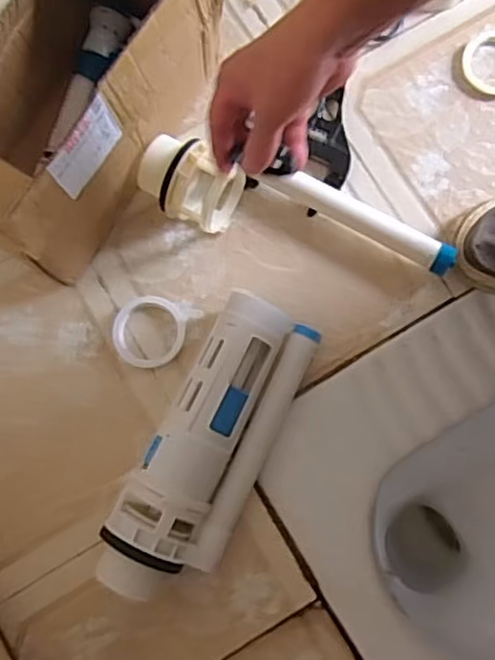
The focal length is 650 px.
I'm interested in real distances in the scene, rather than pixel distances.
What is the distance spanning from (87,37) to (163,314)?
29.9 centimetres

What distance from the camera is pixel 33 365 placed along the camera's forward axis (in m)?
0.656

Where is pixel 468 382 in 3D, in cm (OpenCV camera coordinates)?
(22.0, 5.2, 63.9)

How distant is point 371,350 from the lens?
64.7 centimetres

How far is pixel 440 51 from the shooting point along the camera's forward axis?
704mm

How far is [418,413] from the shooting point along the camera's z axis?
0.637 meters

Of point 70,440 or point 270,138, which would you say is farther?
point 70,440

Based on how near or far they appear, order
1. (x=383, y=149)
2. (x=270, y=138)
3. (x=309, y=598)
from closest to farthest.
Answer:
(x=270, y=138), (x=309, y=598), (x=383, y=149)

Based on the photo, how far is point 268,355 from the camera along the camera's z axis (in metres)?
0.602

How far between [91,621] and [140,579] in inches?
4.23

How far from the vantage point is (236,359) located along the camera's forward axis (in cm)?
58.9

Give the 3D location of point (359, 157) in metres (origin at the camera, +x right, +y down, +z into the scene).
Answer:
(0.120, -0.185, 0.681)

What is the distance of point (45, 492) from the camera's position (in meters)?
0.633

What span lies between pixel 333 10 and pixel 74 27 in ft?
1.150

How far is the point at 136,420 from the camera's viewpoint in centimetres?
64.3

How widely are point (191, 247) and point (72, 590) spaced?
352 millimetres

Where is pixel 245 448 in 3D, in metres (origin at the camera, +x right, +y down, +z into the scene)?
(-0.002, 0.113, 0.623)

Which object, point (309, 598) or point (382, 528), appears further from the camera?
point (382, 528)

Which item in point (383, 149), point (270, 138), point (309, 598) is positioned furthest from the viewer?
point (383, 149)

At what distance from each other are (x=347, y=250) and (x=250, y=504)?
0.273 m

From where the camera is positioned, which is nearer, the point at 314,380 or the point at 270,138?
the point at 270,138

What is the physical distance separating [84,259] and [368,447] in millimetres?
334

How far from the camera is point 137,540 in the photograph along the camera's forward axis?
55.3cm
